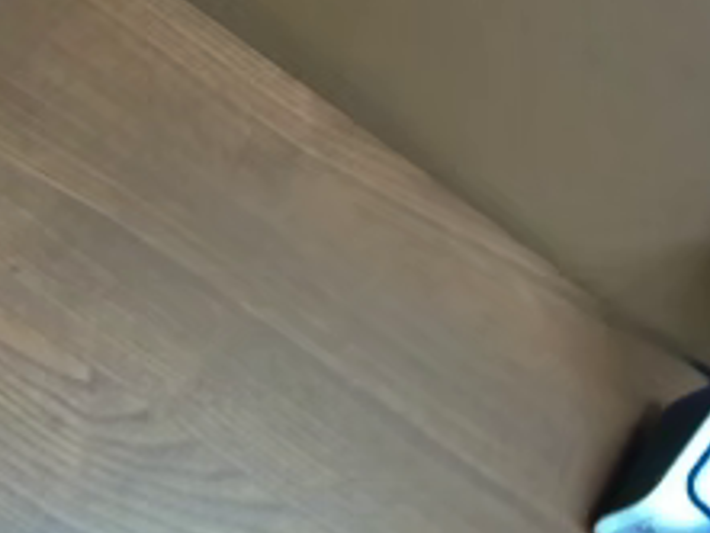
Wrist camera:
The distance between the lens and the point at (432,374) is 67.1 centimetres.
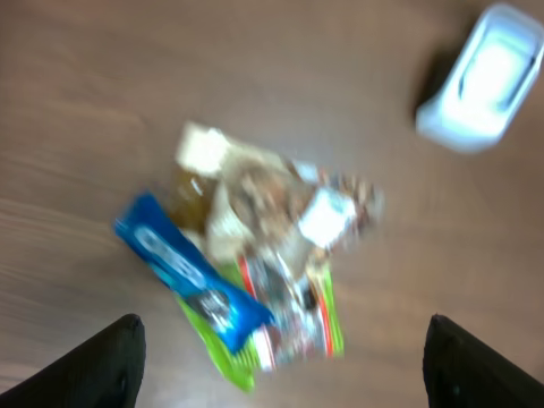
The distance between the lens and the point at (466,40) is 47.9 centimetres.
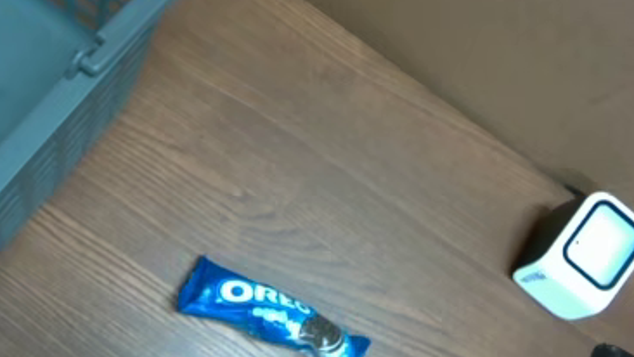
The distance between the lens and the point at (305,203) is 60.6 centimetres.
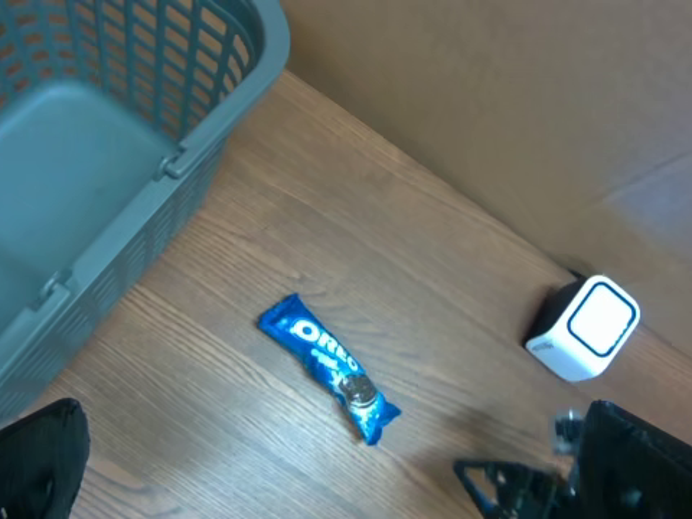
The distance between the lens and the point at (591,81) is 49.7 centimetres.
